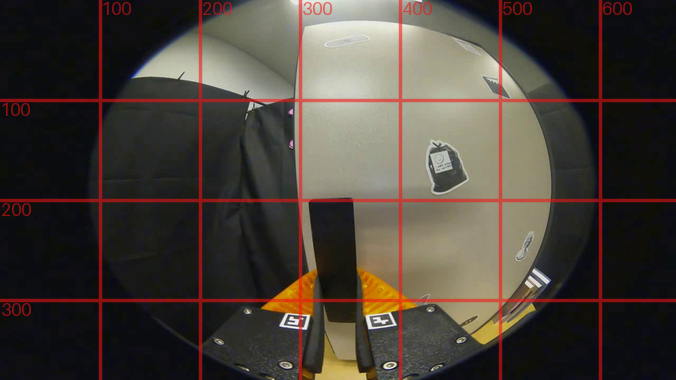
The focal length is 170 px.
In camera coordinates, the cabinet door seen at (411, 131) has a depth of 140 millimetres.
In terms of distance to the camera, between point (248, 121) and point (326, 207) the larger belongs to point (248, 121).
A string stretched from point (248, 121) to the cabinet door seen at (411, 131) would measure 1332 millimetres.
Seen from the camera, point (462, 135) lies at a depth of 131 millimetres.
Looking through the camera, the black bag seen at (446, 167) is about 137 millimetres away.
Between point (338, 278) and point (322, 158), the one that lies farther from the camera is point (322, 158).
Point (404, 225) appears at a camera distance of 147 millimetres.
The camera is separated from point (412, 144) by 141 millimetres.
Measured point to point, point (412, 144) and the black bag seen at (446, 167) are 41 millimetres apart.
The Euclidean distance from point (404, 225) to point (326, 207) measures 76 millimetres.
